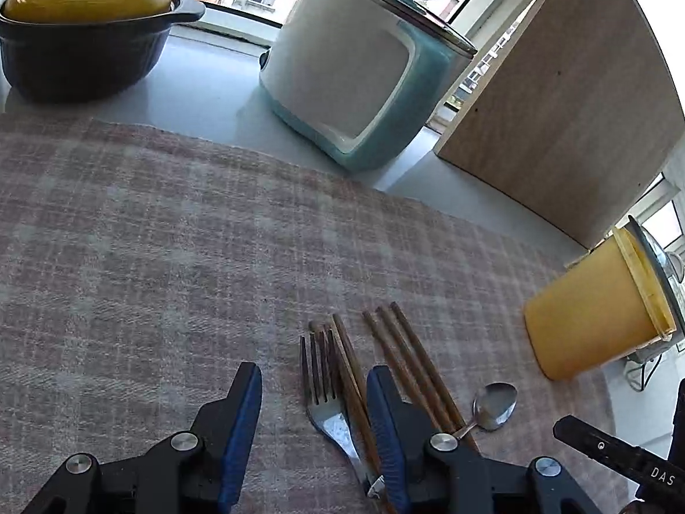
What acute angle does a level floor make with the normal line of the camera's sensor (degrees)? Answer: 42
